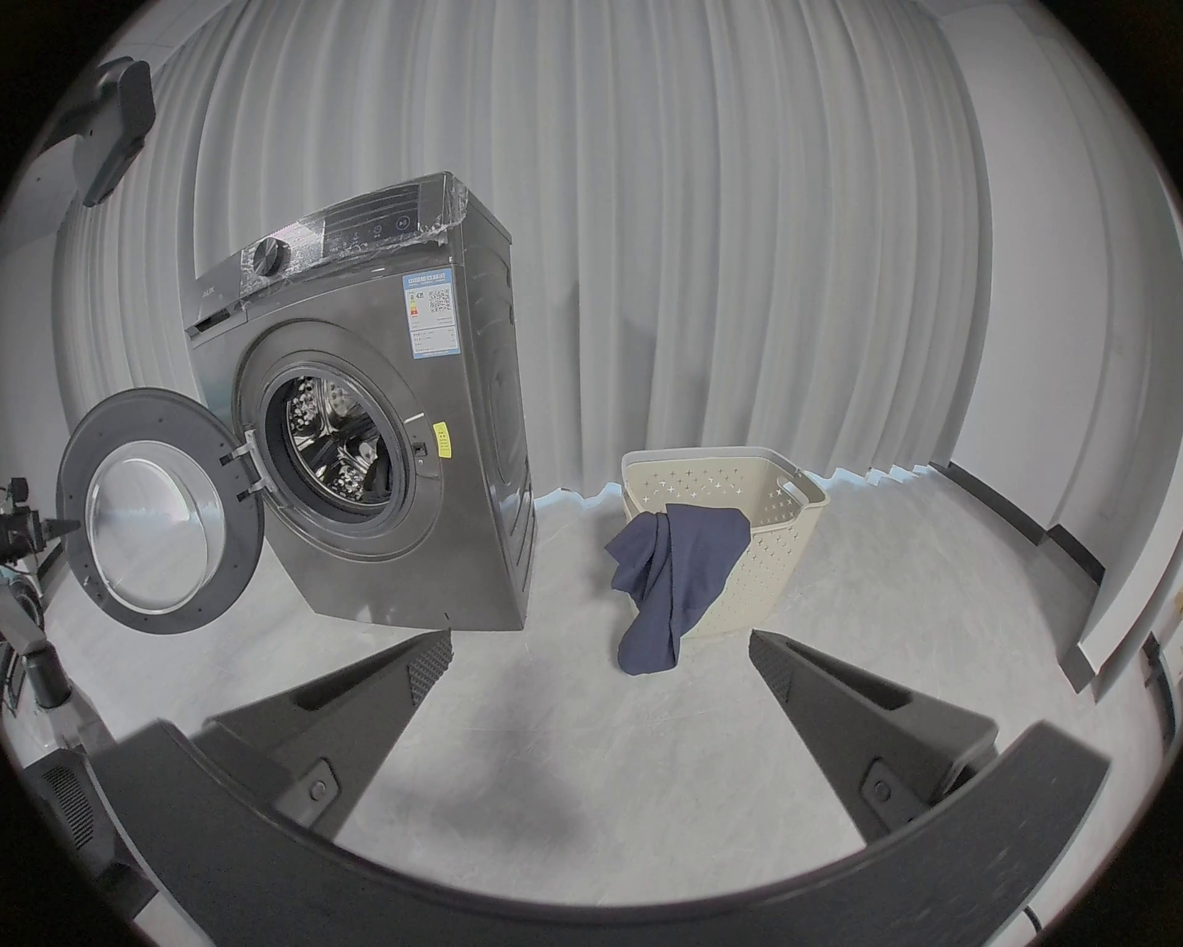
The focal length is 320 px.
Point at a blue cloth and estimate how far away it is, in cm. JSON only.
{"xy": [675, 557], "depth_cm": 45.9}
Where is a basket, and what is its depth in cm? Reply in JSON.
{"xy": [782, 504], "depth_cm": 65.8}
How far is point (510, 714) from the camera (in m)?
0.512
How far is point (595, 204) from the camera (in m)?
0.716
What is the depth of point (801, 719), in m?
0.065
